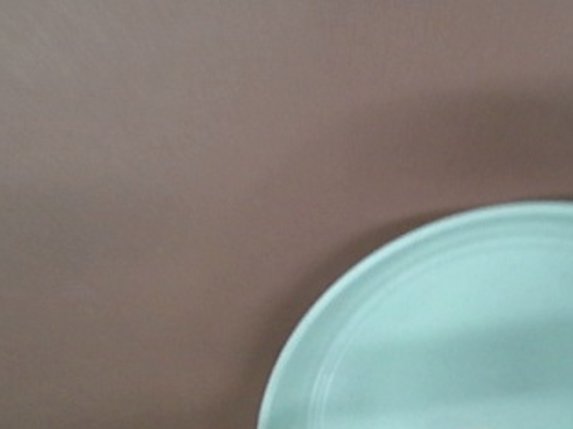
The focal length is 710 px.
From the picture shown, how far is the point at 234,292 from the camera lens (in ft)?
0.886

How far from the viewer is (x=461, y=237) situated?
0.239 metres

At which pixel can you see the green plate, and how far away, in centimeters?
(368,351), 26.1 centimeters

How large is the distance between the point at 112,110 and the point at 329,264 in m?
0.091

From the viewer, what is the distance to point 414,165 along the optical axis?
0.819ft

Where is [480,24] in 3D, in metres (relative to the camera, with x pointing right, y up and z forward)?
(0.064, 0.063, 0.236)

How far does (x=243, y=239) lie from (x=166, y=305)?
0.131 ft

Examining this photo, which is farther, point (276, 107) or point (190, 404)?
point (190, 404)

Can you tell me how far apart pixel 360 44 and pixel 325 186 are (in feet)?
0.162

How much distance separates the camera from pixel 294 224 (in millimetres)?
261

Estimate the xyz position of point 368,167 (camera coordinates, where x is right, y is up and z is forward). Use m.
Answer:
(0.029, 0.016, 0.252)

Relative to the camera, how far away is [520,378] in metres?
0.257

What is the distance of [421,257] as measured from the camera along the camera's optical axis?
24.3 cm

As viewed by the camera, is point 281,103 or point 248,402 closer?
point 281,103

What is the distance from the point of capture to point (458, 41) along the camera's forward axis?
0.238 metres

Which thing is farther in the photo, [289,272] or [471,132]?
[289,272]

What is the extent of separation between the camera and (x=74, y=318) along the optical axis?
0.282 meters
